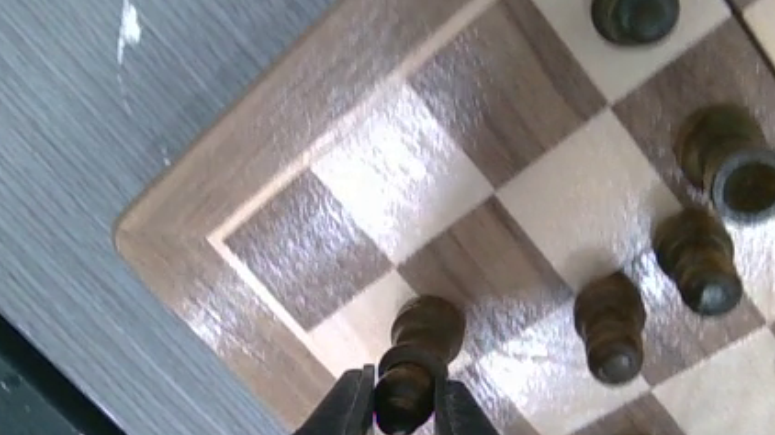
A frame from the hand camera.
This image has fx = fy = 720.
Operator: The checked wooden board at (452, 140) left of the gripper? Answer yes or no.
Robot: No
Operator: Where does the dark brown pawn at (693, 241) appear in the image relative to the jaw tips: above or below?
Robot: Above
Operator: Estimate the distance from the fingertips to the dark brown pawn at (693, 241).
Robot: 6.6 centimeters
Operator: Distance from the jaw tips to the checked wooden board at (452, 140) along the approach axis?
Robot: 4.4 centimeters
